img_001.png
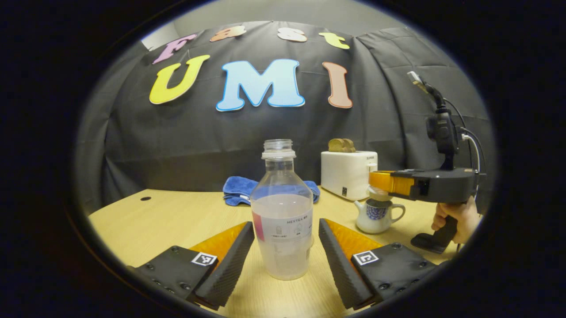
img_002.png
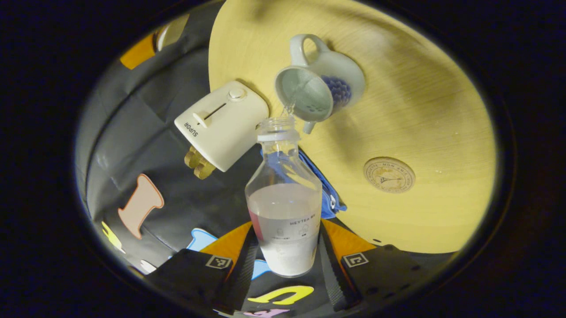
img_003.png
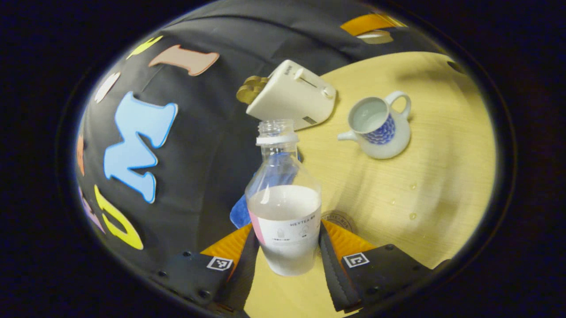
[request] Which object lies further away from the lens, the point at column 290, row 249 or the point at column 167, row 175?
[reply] Of the point at column 290, row 249 and the point at column 167, row 175, the more remote from the camera is the point at column 167, row 175.
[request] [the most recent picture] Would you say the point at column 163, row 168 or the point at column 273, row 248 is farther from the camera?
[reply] For the point at column 163, row 168 versus the point at column 273, row 248, the deeper object is the point at column 163, row 168.
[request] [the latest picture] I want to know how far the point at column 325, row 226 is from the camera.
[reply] The point at column 325, row 226 lies at roughly 11.2 cm from the camera.
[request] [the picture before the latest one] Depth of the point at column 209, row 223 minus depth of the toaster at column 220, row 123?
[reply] The front-to-back separation from the toaster at column 220, row 123 back to the point at column 209, row 223 is 16.4 cm.
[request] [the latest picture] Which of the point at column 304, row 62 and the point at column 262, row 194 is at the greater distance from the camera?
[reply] Between the point at column 304, row 62 and the point at column 262, row 194, the one lying at greater depth is the point at column 304, row 62.
